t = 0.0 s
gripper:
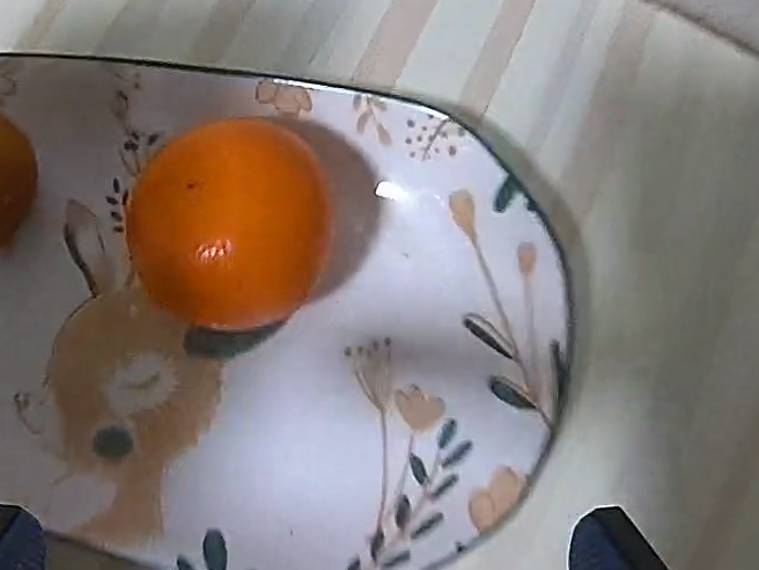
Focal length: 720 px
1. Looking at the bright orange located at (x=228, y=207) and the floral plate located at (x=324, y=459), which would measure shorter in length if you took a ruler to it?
The bright orange.
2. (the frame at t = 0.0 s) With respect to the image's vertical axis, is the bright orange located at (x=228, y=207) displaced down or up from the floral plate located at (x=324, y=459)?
Up.
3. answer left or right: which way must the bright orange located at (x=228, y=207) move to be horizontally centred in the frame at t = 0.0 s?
Right.
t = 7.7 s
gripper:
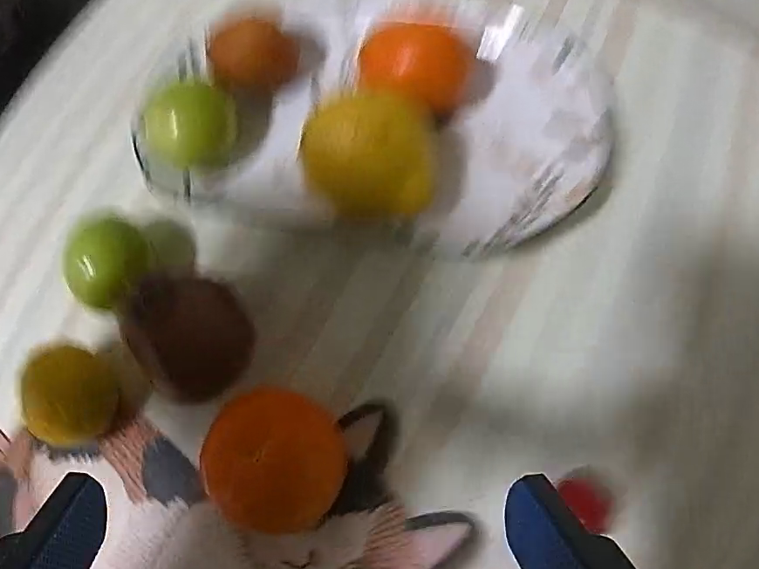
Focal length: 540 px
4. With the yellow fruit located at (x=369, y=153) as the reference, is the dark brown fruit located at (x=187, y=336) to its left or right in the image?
Left.
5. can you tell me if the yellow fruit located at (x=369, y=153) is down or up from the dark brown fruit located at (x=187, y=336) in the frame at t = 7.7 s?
Up.
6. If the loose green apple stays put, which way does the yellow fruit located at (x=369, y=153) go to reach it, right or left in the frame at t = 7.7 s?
Left.
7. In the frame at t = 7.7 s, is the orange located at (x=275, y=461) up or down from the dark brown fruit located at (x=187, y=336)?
Down.
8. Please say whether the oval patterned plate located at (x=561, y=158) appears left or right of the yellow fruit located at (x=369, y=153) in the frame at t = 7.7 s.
Right.
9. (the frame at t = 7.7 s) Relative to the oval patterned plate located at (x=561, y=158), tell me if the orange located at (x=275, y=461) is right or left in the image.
Left.
